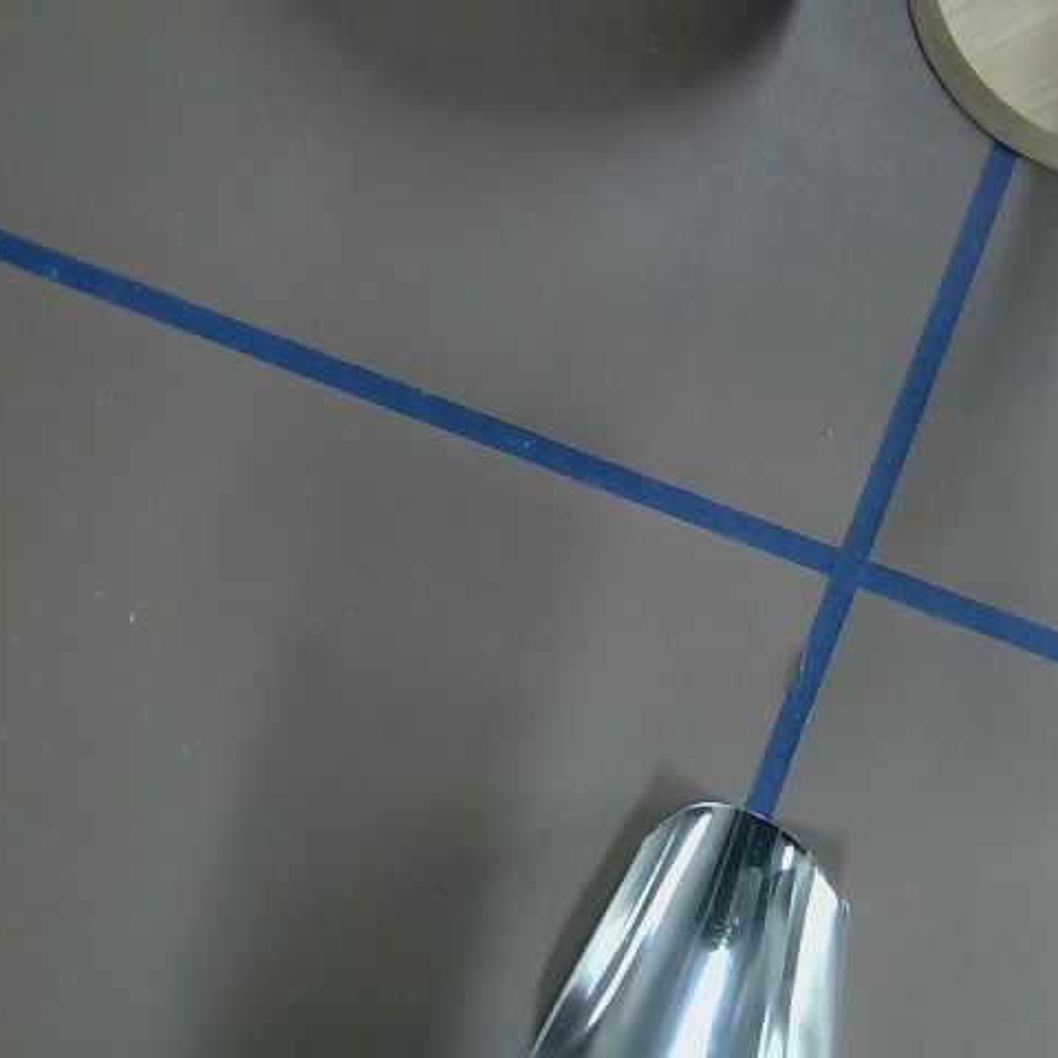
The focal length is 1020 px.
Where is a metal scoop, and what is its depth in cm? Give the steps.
Location: (713, 957)
Opposite edges: (596, 931), (845, 931)
Apparent size = 845 - 596 = 249 px
Actual size ≈ 8.2 cm
Depth = focal length · actual size / apparent size = 1020 · 8.2 / 249 = 33.6 cm
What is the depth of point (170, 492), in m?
0.340
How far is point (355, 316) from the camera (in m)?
0.344
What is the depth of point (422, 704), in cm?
34.0
